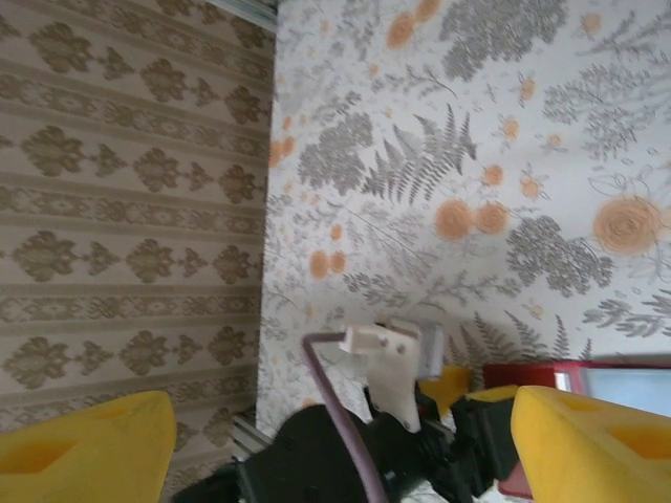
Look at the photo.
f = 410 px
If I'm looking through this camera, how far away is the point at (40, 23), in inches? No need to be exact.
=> 21 in.
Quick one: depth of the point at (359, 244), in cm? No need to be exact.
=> 50 cm.
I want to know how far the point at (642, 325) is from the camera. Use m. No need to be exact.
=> 0.28 m.
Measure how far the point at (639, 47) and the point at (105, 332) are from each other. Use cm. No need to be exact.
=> 68 cm.
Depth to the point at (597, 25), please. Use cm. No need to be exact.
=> 32 cm.
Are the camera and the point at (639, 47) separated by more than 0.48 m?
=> No.
